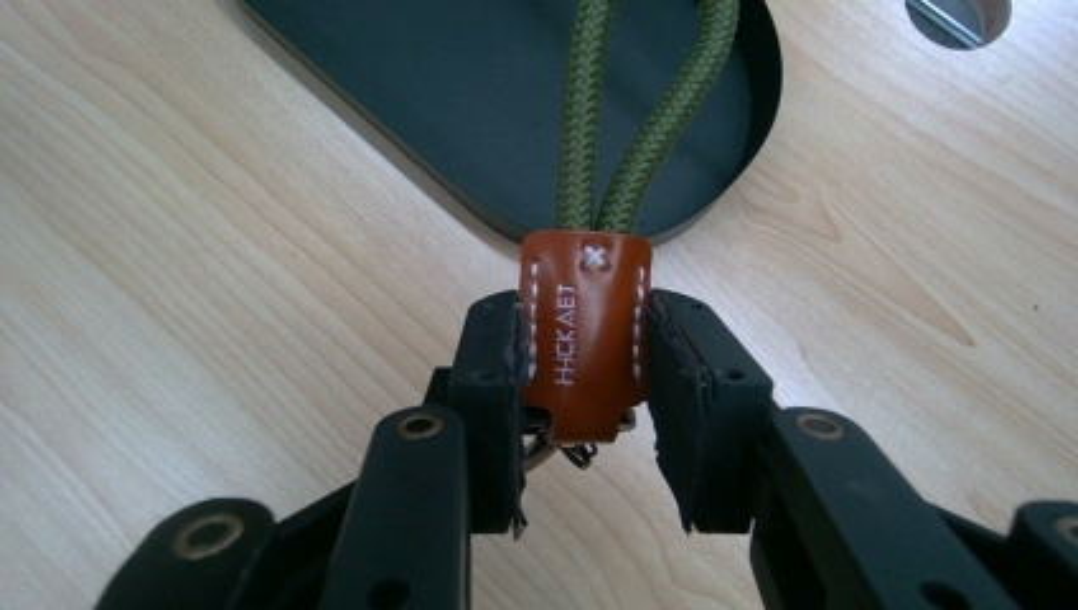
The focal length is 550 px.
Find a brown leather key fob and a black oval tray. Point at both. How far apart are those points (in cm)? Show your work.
Brown leather key fob: pixel (586, 336), depth ≈ 9.9 cm
Black oval tray: pixel (446, 87), depth ≈ 25.7 cm
Gap in the image plane ≈ 11.8 cm
Depth gap = 25.7 − 9.9 = 15.8 cm
Total distance = √(gap in the image plane² + depth gap²) = √(11.8² + 15.8²) = 19.7 cm
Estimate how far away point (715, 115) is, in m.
0.252
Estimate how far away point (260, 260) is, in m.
0.244
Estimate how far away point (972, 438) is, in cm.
23.1
